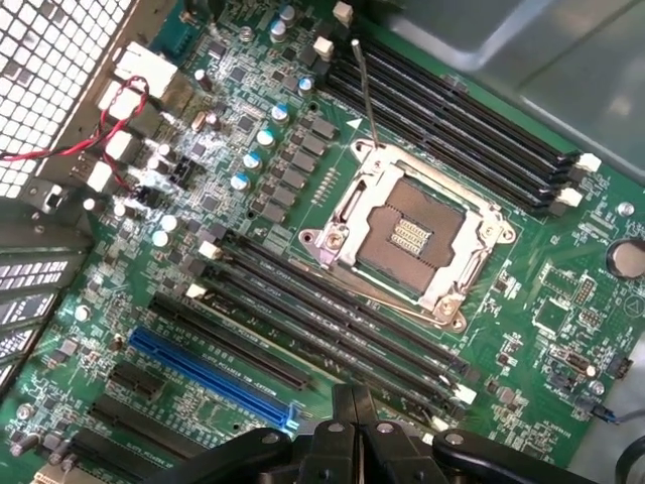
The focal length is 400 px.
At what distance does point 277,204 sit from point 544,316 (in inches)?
6.32

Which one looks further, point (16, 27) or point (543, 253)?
point (543, 253)

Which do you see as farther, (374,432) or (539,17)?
(539,17)

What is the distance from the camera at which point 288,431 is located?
0.198 meters

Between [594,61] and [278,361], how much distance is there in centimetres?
20.0

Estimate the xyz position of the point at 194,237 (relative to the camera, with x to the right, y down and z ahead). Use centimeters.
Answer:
(-6.8, -0.5, 21.1)

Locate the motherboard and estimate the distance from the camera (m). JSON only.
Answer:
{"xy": [564, 303], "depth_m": 0.221}

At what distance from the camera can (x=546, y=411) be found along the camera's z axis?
0.722ft

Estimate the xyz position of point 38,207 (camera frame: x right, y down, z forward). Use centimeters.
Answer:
(-13.0, -1.8, 18.1)

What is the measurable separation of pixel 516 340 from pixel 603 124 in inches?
4.74

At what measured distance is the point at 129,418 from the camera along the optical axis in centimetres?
20.4

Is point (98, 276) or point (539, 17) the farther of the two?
point (98, 276)

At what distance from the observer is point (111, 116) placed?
7.18 inches

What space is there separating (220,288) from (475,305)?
0.455 ft

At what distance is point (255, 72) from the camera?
21.2cm

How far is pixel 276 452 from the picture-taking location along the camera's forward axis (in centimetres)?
9.4

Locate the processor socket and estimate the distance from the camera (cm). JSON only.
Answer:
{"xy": [403, 237], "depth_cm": 21.6}

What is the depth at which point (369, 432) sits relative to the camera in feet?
0.350

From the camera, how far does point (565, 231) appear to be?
220 mm
